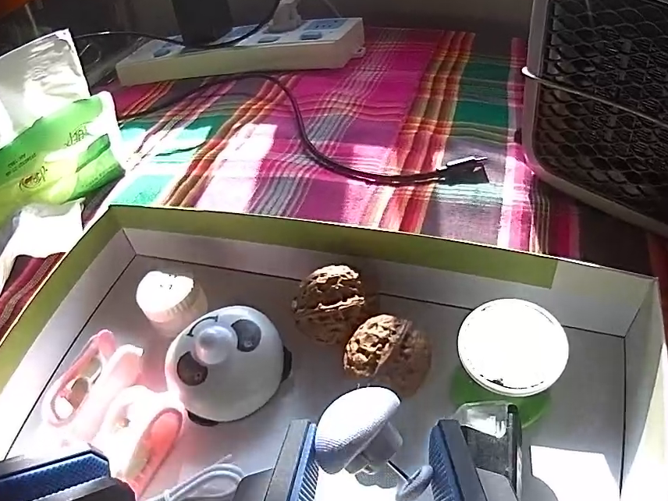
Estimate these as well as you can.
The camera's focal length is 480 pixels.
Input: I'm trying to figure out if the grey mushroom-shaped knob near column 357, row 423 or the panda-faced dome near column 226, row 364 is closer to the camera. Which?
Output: grey mushroom-shaped knob
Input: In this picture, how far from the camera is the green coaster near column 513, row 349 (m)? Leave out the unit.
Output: 0.140
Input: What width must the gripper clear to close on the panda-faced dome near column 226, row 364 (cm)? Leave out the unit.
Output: 4.3
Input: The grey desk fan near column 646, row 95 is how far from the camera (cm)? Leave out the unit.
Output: 16.3
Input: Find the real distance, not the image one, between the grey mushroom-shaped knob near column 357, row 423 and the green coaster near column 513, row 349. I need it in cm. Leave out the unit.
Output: 5.7
